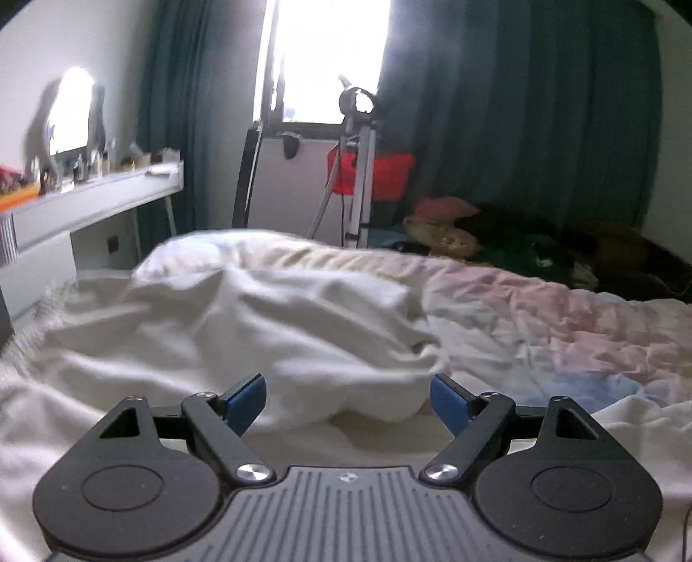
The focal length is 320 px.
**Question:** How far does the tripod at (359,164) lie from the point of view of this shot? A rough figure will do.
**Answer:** Approx. 1.01 meters

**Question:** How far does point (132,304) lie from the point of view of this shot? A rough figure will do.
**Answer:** Approx. 0.33 meters

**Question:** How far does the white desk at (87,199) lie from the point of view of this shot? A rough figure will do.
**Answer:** Approx. 0.87 meters

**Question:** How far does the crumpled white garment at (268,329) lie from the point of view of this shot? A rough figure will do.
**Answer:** Approx. 0.29 meters

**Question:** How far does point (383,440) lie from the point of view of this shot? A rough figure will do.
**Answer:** Approx. 0.26 meters

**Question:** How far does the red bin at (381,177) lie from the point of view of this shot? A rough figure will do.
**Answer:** Approx. 1.17 meters

